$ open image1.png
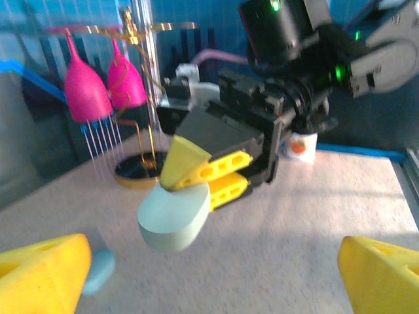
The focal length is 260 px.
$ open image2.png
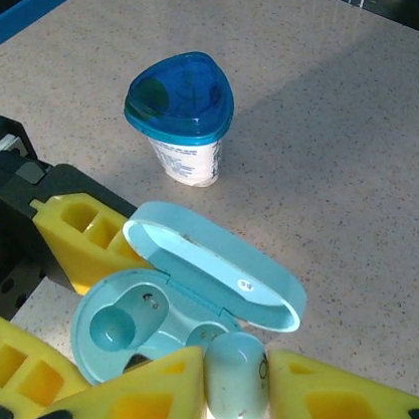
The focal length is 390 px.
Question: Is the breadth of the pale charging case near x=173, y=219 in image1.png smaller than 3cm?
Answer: No

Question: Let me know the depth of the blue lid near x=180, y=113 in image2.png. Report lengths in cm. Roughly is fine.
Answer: 34cm.

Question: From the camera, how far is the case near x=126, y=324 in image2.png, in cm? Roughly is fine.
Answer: It's roughly 12cm from the lens.

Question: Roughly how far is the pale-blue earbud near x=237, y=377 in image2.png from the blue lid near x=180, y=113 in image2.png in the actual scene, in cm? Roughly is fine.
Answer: About 29cm.

